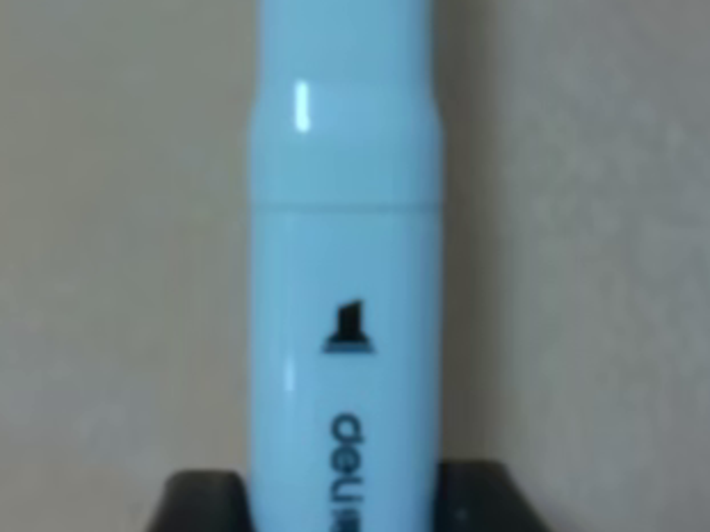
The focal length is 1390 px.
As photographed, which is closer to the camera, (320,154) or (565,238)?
(320,154)

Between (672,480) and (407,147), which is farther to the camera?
(672,480)

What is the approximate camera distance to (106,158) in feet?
0.440

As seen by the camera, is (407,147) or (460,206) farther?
(460,206)

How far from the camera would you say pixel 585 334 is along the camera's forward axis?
13.9cm

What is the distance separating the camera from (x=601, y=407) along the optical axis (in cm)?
14.1

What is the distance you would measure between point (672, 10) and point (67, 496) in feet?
0.251

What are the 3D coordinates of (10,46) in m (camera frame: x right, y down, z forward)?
(-0.033, -0.021, 0.131)

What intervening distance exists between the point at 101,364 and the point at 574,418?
0.048 m

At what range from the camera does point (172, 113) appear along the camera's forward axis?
0.133 meters

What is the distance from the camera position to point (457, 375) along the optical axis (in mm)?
140

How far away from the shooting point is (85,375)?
139mm

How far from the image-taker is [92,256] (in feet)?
0.447

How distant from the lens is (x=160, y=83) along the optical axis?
0.435 feet

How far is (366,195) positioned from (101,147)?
3.9 cm

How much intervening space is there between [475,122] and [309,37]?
34 millimetres

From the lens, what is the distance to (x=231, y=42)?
13.2 cm

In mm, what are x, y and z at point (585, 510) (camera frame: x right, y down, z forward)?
(23, 25, 144)

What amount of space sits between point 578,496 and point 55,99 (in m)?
0.066

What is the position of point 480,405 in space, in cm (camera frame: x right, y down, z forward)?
(1.3, 1.4, 14.1)
